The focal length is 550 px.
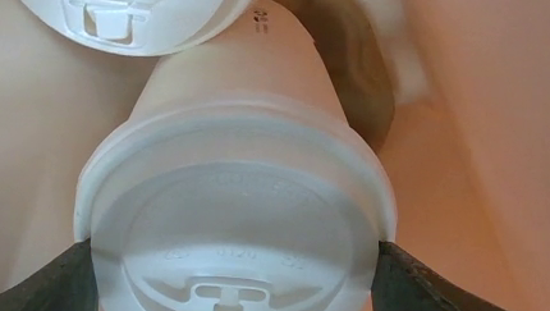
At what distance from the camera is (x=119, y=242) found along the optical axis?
138 millimetres

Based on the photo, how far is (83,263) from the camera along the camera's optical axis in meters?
0.122

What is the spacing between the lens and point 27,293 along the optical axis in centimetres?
9.9

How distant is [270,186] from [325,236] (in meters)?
0.020

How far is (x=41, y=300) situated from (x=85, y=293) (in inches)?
1.00

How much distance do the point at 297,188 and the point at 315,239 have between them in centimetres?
1.6

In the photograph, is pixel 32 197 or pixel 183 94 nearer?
pixel 183 94

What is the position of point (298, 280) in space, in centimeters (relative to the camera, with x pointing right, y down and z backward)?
(0.6, 3.4, -14.6)

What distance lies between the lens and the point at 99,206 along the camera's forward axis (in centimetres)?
13.6

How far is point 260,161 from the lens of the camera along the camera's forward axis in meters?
0.131

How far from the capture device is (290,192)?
0.441 ft

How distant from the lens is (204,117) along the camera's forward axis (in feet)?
0.435

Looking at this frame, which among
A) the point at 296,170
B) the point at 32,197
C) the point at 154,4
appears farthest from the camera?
the point at 32,197

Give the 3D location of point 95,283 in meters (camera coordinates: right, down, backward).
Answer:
(-0.044, 0.031, -0.132)

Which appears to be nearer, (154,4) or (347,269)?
(347,269)

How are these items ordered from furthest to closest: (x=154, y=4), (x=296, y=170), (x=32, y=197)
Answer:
(x=32, y=197), (x=154, y=4), (x=296, y=170)

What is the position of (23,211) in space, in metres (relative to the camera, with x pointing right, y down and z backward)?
(-0.125, 0.028, -0.267)

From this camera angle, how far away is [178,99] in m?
0.137

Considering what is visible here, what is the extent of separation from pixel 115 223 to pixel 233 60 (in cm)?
5.8

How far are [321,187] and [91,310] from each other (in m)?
0.062

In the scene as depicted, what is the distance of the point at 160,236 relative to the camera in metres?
0.138

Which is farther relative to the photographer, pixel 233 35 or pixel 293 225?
pixel 233 35

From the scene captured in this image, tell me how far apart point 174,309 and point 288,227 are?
0.135ft
